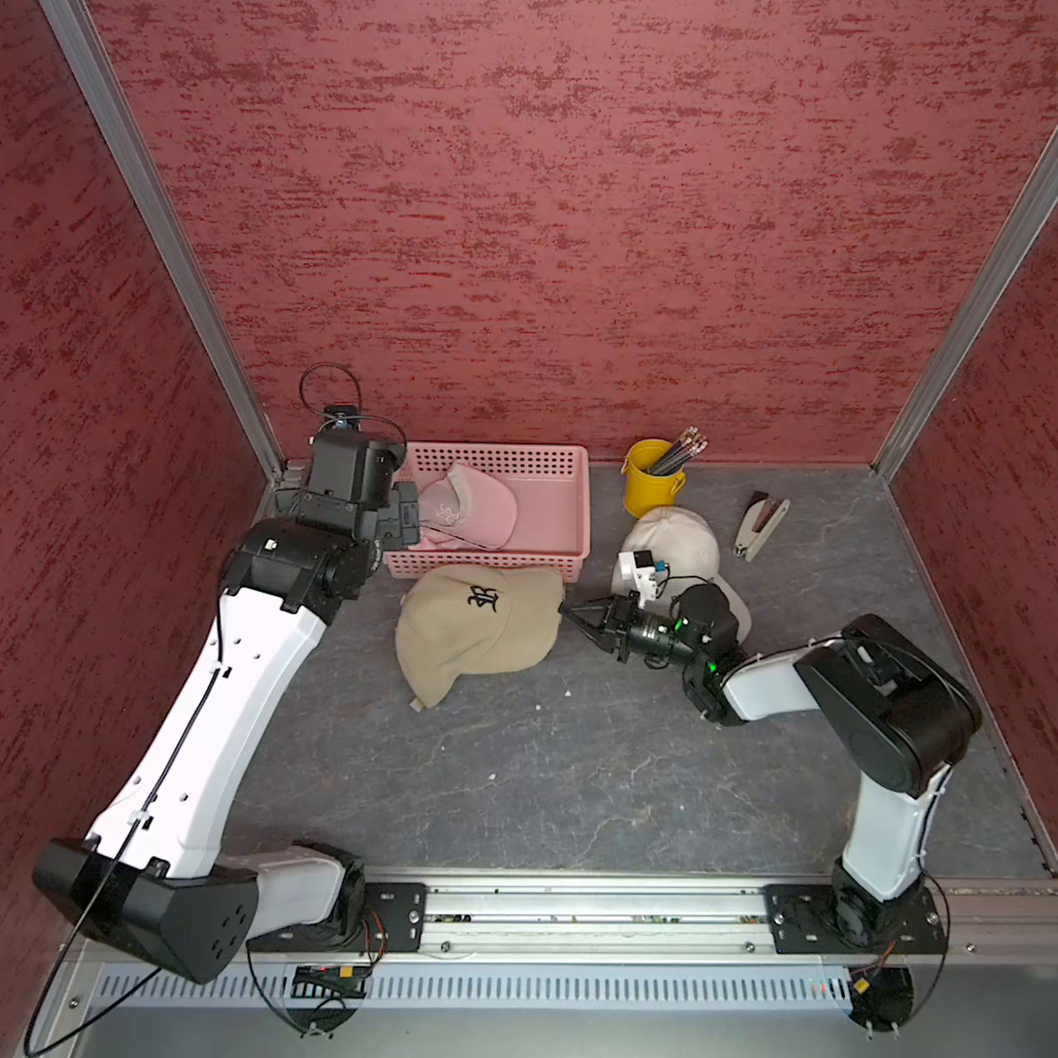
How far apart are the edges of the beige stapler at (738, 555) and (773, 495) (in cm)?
14.2
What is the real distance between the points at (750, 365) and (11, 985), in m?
1.259
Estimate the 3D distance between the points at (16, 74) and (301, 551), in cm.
64.7
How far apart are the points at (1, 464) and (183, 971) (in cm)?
53.4
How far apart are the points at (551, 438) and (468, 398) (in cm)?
17.2
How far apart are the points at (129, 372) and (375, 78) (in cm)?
48.9
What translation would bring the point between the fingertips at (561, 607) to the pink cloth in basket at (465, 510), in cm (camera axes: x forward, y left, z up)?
27.1, 16.7, 13.7
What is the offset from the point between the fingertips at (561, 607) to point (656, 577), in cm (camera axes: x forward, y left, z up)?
0.4, -12.9, 4.0
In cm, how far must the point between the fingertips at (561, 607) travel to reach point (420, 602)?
19.5
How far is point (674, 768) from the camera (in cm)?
87.5
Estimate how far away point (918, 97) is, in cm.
78.7
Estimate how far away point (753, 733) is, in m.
0.907
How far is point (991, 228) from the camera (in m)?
0.920
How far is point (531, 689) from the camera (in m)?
0.941
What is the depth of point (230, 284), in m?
0.984
